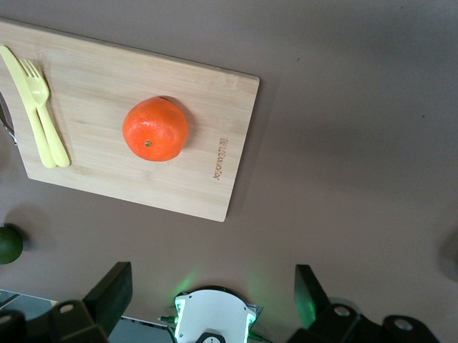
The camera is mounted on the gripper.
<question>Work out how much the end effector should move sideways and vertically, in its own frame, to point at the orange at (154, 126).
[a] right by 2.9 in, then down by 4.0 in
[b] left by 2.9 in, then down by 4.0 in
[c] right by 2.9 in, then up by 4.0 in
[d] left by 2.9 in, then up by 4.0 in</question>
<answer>d</answer>
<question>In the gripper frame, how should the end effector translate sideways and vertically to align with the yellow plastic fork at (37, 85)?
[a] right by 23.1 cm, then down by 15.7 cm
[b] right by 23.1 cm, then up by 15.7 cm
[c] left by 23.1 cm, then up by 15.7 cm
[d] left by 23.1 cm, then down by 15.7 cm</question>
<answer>c</answer>
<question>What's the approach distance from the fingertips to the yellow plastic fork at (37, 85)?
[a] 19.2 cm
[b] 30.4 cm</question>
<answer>a</answer>
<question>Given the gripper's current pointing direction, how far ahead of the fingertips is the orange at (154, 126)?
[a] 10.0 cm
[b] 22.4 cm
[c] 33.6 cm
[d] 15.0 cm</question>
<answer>d</answer>
